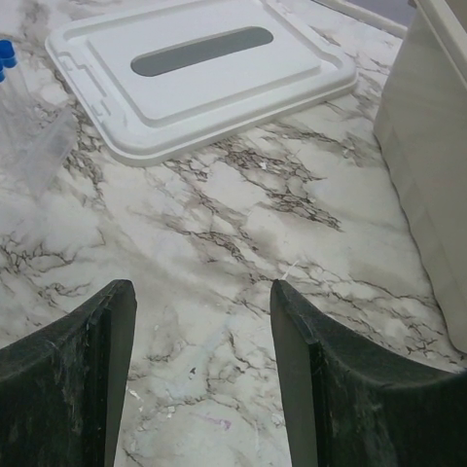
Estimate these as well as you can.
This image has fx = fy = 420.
The camera is separated from the lid @ (184, 70) by 17 inches.
From the hand's current position, the lid @ (184, 70) is to the left.
